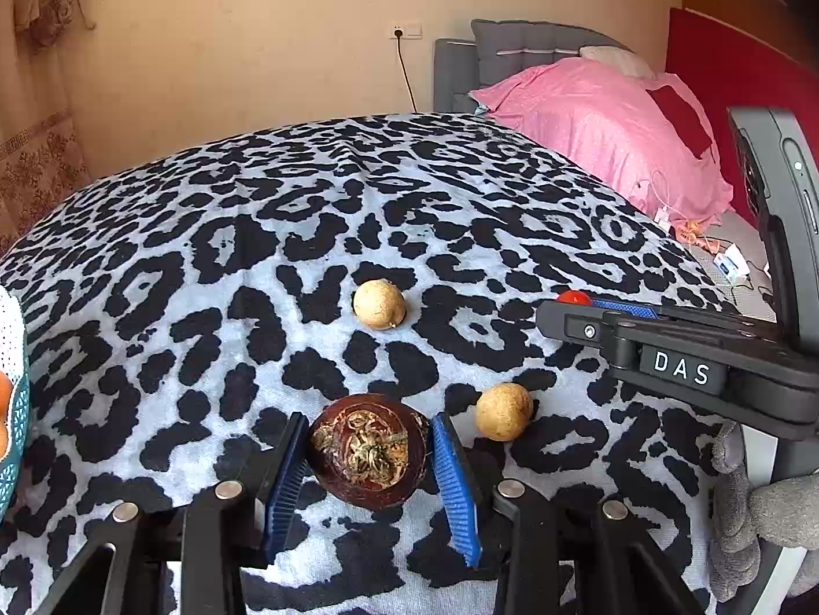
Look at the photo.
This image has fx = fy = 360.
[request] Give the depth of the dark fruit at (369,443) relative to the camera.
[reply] 10.4 cm
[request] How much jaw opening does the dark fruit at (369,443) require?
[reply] 3.8 cm
